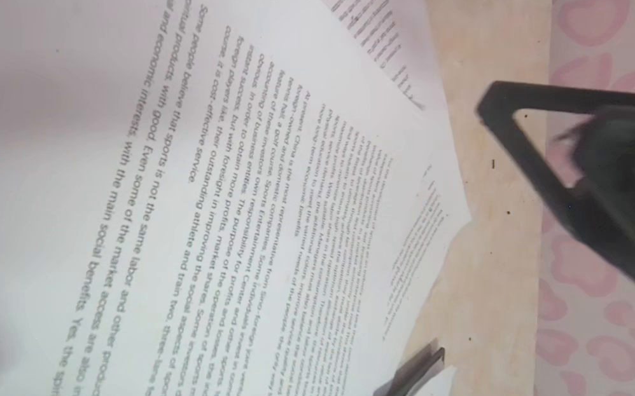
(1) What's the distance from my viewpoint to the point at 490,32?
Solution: 40.0 centimetres
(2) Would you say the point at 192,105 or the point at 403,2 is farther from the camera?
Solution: the point at 403,2
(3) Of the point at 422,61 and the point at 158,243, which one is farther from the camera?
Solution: the point at 422,61
